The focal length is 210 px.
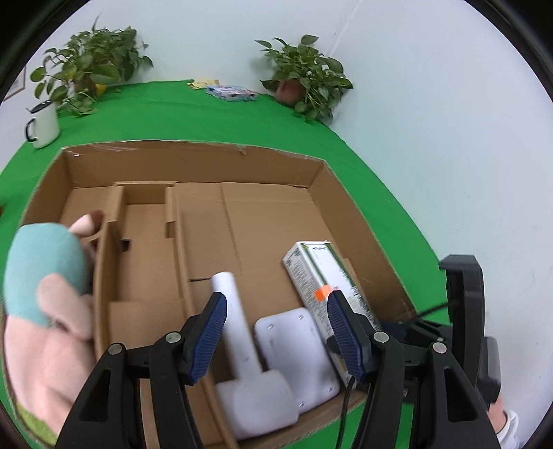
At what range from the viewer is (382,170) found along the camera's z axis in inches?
29.53

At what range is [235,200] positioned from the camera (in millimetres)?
354

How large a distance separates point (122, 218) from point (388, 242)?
21.78 inches

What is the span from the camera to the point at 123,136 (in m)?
0.391

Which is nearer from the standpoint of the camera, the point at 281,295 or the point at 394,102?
the point at 281,295

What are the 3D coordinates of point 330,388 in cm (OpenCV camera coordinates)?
(6.1, 16.8, 19.0)

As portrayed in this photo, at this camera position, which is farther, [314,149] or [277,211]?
[314,149]

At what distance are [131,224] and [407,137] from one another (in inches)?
33.89

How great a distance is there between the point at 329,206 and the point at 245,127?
41.7 centimetres

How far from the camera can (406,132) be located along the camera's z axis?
61.9cm

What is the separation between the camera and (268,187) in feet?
1.333

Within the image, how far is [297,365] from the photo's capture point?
198 millimetres

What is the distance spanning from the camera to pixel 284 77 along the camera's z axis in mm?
816

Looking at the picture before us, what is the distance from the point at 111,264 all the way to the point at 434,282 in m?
0.695

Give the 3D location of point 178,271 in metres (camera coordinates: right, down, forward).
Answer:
(-0.096, 0.032, 0.192)

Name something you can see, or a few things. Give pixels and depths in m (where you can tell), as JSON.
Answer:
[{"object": "cardboard divider", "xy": [104, 276], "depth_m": 0.149}, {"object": "flat white plate", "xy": [297, 352], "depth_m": 0.209}, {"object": "plush toy", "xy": [45, 294]}, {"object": "medicine box", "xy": [321, 280], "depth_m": 0.258}, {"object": "cardboard tray", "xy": [194, 155], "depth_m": 0.308}, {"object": "white mug", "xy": [43, 126]}]

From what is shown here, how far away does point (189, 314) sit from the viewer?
15.9 cm

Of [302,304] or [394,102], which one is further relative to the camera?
[394,102]
